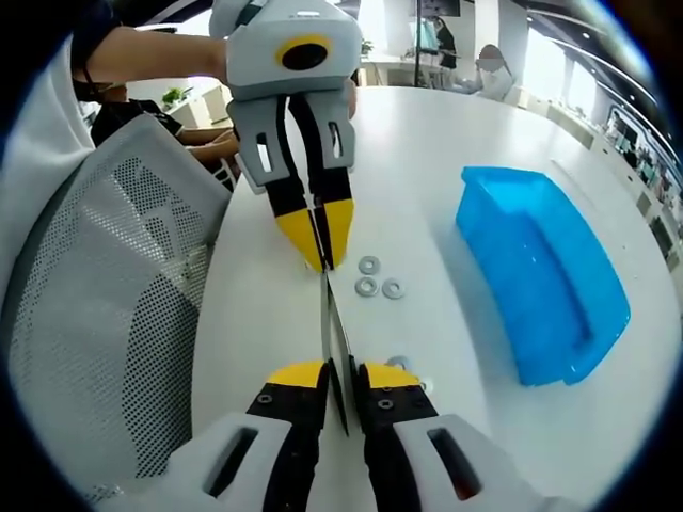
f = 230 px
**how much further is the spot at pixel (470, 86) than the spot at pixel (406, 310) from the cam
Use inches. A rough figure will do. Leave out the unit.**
58

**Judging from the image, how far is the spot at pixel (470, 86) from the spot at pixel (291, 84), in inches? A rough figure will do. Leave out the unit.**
108

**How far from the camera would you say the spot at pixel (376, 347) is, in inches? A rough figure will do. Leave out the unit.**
5

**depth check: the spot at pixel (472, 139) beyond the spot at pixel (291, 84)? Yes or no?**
yes

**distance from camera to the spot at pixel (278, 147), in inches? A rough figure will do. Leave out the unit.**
5

